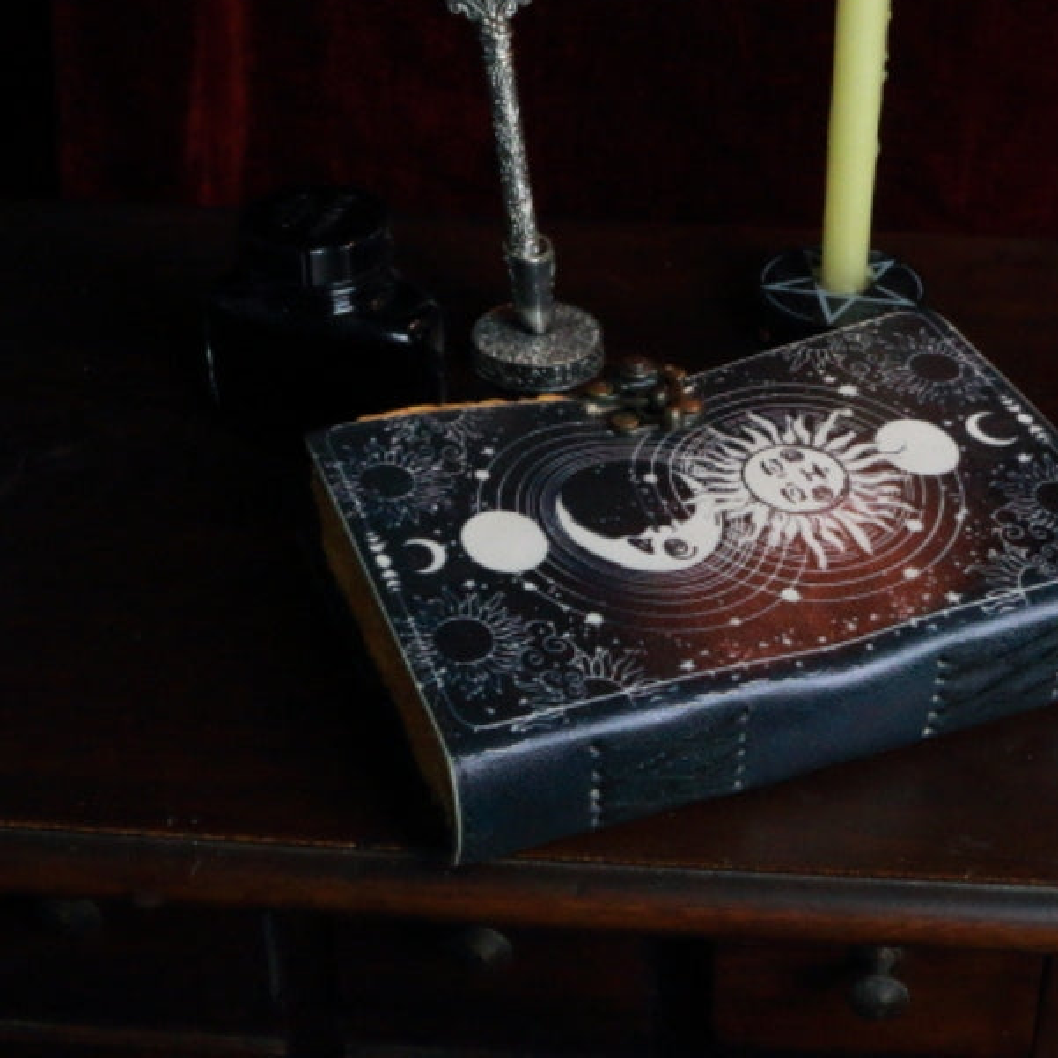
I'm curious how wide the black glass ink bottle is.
Approx. 5.8 cm.
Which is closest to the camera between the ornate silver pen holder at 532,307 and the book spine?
The book spine.
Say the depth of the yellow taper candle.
Approx. 68.8 cm.
